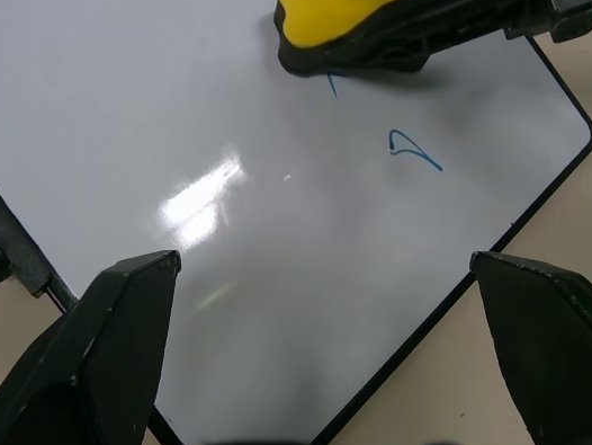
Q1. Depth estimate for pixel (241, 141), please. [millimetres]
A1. 171mm

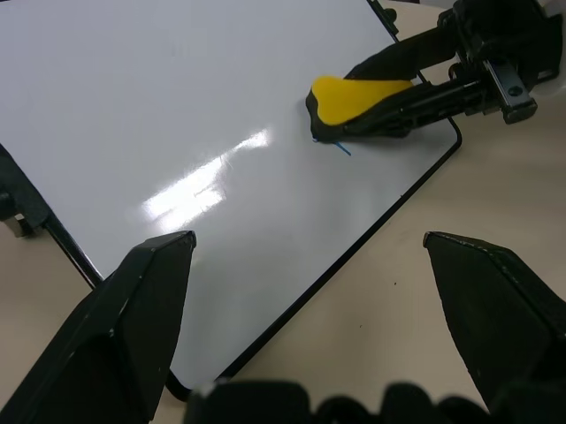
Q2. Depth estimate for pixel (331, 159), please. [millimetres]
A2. 213mm

